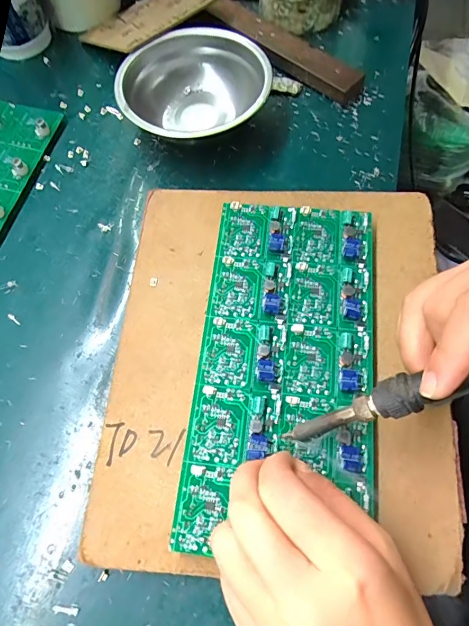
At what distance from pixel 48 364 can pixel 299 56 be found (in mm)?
351

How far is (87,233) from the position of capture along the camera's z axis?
13.06 inches

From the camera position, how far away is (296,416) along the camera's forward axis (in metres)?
0.238

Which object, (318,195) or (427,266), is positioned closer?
(427,266)

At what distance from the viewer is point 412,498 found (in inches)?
9.00

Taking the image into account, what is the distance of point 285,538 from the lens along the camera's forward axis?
0.544ft

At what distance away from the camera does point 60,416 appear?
0.276 metres

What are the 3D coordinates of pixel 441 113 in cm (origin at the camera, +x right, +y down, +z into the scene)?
(32.0, -30.9, 62.4)

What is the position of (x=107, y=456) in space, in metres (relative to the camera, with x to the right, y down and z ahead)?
(-0.078, 0.088, 0.248)

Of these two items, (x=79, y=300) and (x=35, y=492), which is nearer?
(x=35, y=492)

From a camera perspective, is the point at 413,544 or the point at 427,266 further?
the point at 427,266

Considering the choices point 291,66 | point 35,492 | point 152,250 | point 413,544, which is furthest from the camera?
point 291,66

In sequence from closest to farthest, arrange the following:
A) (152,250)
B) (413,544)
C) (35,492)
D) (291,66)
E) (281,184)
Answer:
(413,544) → (35,492) → (152,250) → (281,184) → (291,66)

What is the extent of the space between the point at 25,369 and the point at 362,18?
480 millimetres

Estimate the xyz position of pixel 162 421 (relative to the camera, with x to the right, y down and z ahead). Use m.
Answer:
(-0.045, 0.068, 0.254)

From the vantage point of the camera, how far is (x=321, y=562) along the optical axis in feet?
0.518

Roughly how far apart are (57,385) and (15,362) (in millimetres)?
37

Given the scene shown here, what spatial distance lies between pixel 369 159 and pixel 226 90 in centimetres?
14.8

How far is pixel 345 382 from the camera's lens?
0.782 ft

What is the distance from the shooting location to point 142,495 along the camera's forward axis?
23.8 cm

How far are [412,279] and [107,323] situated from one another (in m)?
0.221

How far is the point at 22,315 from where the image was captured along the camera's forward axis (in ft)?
0.999

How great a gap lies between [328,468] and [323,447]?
12mm
